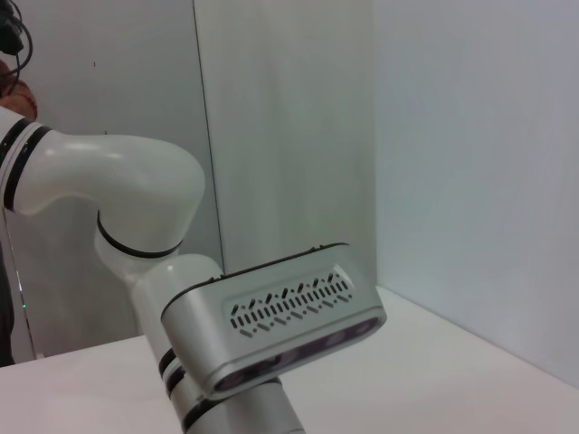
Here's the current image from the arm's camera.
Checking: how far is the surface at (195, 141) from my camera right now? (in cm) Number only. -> 170.5
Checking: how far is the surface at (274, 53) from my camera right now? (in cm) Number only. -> 133.0
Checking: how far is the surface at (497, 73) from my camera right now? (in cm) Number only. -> 59.1
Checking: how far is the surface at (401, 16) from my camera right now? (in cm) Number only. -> 72.4
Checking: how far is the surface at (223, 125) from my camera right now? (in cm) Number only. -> 168.1
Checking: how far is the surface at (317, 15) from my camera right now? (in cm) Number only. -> 114.7
